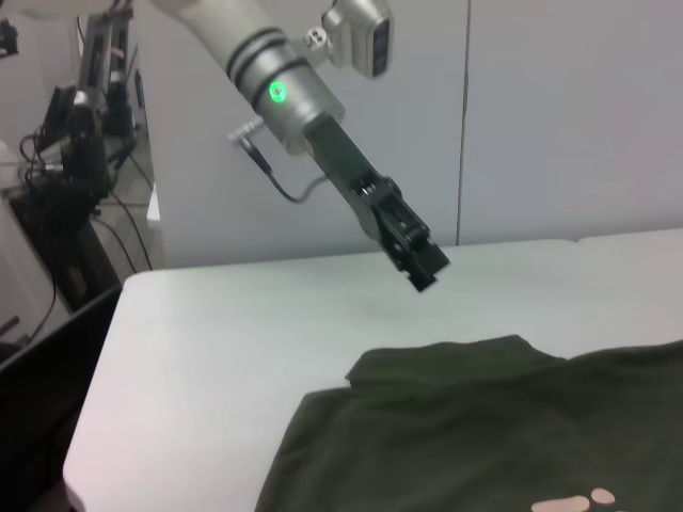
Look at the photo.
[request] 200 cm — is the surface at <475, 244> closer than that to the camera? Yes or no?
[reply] yes
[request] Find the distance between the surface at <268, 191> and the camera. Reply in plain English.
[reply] The distance between the lens and the surface at <268, 191> is 83 cm.
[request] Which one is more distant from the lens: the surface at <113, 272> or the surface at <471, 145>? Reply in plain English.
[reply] Between the surface at <471, 145> and the surface at <113, 272>, the one that lies farther from the camera is the surface at <113, 272>.
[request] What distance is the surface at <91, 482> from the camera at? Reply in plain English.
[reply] The camera sees the surface at <91, 482> at a depth of 45 cm.
